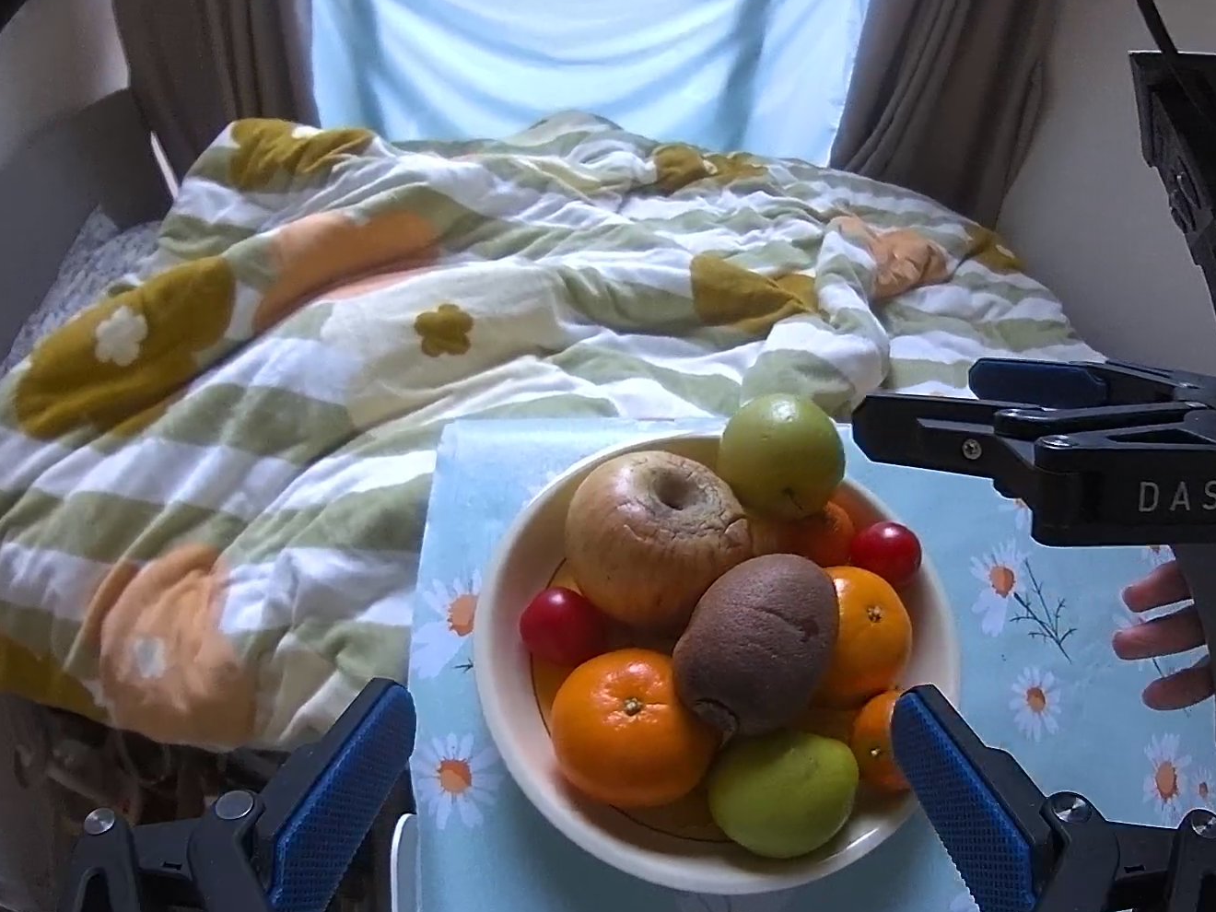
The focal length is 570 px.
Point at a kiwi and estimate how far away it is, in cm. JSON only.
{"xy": [754, 651], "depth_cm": 16.3}
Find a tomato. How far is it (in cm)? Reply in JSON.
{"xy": [565, 630], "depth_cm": 20.9}
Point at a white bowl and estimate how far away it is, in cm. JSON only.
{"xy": [672, 847], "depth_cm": 18.0}
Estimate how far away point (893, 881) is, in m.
0.189
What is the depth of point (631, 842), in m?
0.171
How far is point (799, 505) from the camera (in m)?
0.230
